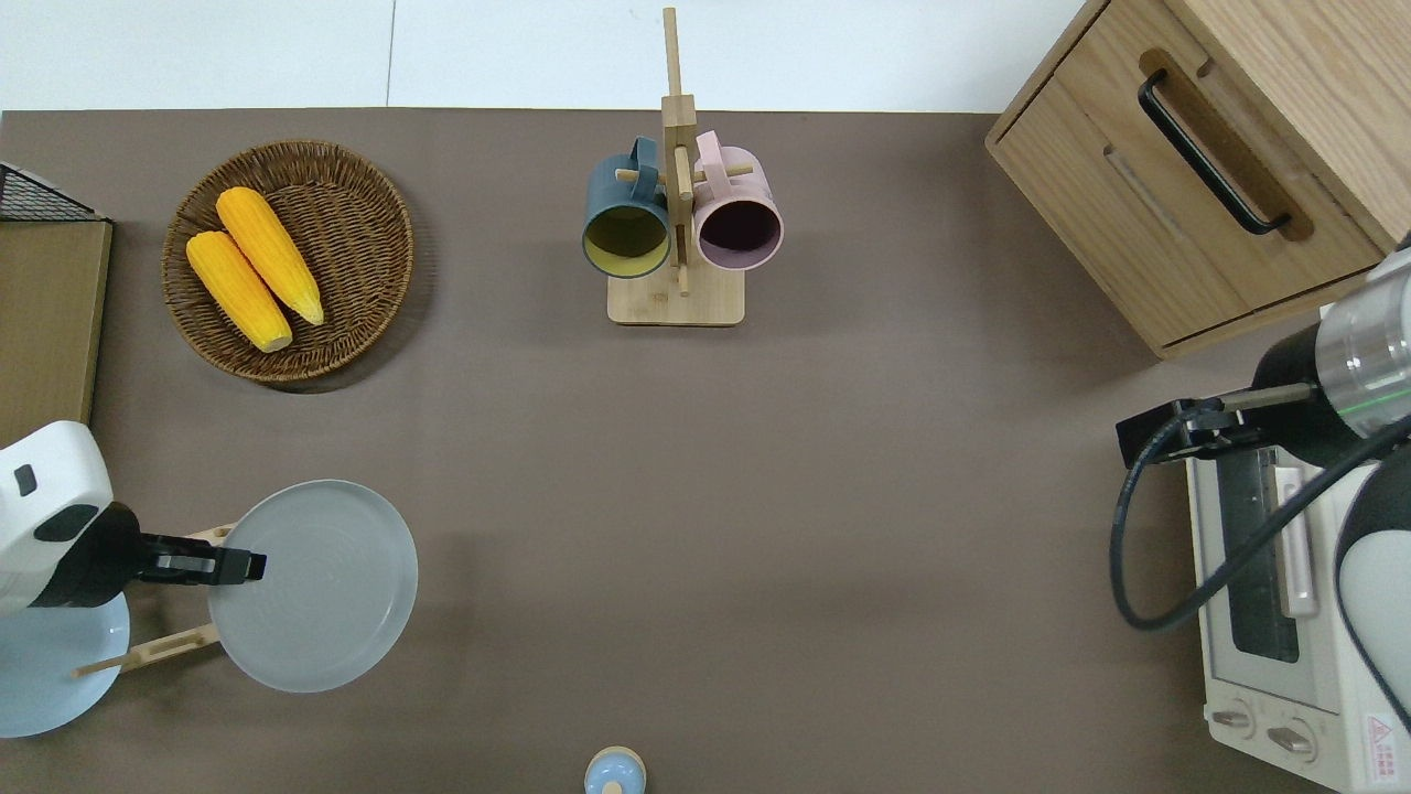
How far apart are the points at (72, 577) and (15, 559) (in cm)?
4.5
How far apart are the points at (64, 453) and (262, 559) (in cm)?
20.4
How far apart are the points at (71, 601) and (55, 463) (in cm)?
10.5
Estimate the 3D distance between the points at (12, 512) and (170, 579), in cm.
13.6
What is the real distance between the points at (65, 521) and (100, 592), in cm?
8.1
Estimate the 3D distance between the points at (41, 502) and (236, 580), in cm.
16.8
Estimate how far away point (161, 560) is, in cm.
54.1
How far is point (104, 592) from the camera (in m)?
0.513
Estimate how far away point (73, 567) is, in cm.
48.8
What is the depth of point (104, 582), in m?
0.508
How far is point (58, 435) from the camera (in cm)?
46.9
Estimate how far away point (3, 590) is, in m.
0.453
